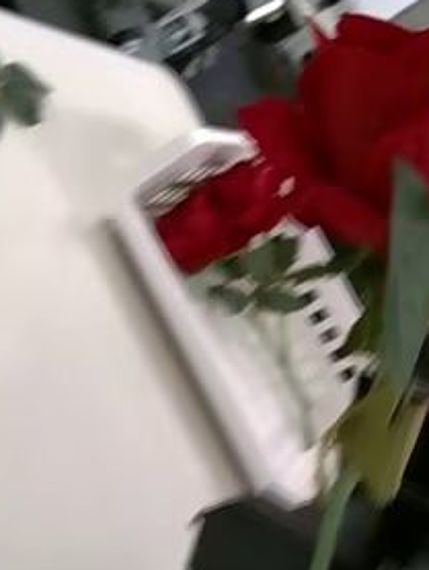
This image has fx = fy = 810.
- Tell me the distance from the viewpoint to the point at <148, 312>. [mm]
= 742
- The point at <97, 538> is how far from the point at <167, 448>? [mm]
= 140
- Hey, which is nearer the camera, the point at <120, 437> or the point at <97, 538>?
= point at <97, 538>
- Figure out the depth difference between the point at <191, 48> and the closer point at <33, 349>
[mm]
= 1570
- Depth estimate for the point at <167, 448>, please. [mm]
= 651
